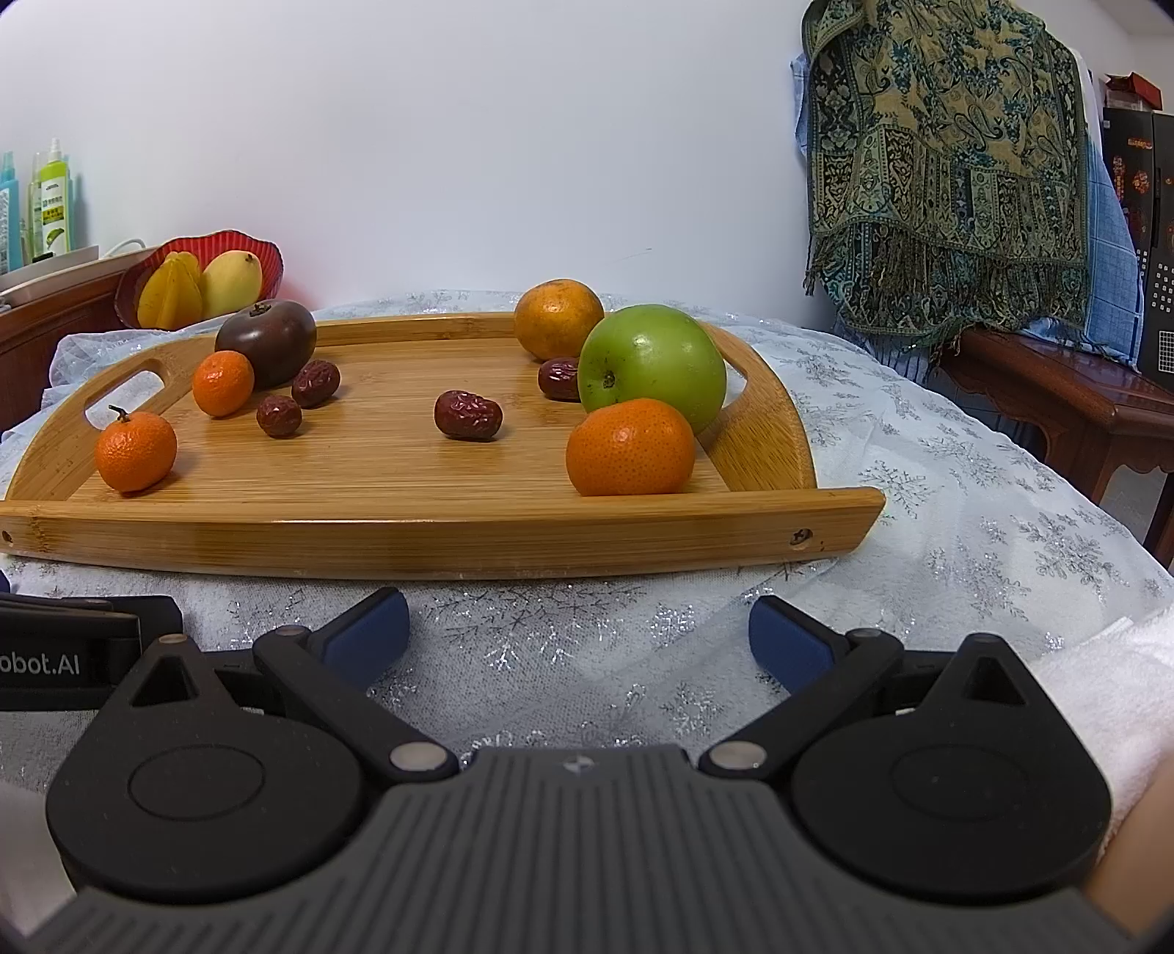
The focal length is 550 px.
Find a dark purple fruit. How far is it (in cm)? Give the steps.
Position in the image: (462, 415)
Opposite edges: (435, 407), (500, 426)
Apparent span = √((500 − 435)² + (426 − 407)²) = 68 px
Physical span ≈ 2.9 cm
Distance from the camera = focal length × physical span ÷ apparent span = 550 × 2.9 ÷ 68 = 23.5 cm
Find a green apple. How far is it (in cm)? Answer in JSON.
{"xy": [646, 349], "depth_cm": 19.4}
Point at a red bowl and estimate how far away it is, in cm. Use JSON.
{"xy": [136, 279], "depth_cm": 46.0}
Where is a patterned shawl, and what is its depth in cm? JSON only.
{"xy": [947, 173], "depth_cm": 54.7}
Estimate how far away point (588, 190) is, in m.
0.641
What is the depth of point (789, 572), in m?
0.168
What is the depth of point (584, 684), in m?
0.133
